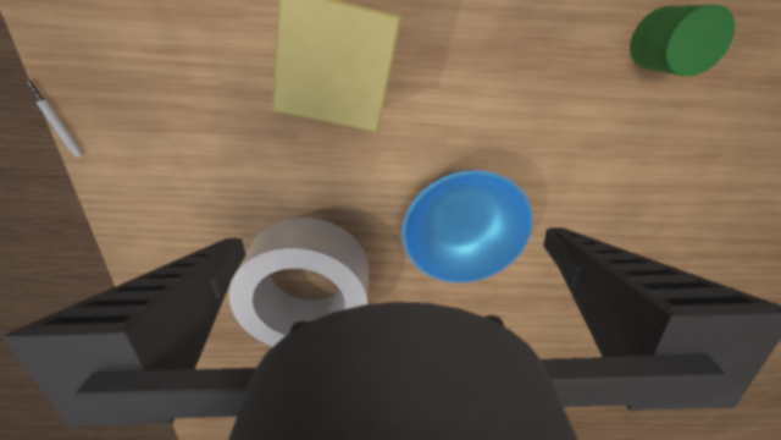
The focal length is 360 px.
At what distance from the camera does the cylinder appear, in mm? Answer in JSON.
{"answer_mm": 218}
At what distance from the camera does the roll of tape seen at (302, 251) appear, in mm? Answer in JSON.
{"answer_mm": 273}
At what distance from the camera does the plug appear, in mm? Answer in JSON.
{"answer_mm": 261}
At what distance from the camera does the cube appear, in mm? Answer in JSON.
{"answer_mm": 196}
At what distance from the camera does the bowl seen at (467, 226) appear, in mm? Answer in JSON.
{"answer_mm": 318}
